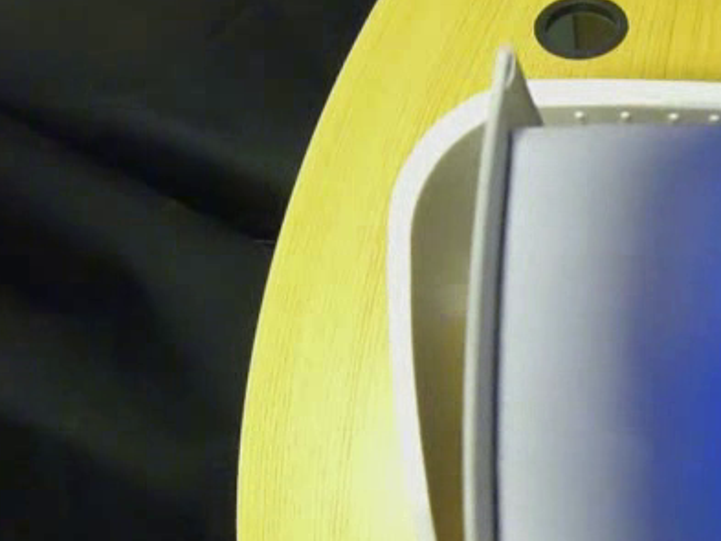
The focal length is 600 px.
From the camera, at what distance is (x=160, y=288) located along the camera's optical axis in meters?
0.609

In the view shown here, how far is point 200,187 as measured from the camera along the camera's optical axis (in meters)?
0.599

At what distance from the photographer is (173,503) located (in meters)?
0.734

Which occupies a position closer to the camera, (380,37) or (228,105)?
(380,37)

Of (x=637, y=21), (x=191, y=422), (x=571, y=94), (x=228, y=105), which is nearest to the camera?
(x=571, y=94)

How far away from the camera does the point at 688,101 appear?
96 mm

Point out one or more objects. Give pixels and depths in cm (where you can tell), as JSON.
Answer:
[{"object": "book", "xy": [632, 466]}, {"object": "counter", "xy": [353, 375], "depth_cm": 30.1}]

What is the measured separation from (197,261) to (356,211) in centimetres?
36.8

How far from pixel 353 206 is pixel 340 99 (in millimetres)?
77

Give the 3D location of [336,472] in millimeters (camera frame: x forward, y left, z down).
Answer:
(297, 20, 116)

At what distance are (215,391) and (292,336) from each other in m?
0.437

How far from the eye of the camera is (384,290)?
30.1cm

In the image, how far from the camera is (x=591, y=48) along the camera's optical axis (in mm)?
287

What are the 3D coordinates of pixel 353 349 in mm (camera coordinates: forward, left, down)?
(303, 5, 45)

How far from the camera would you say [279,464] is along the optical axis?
31.3 centimetres

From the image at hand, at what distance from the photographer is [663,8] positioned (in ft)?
0.902

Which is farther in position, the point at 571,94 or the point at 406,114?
the point at 406,114

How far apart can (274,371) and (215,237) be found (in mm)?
357
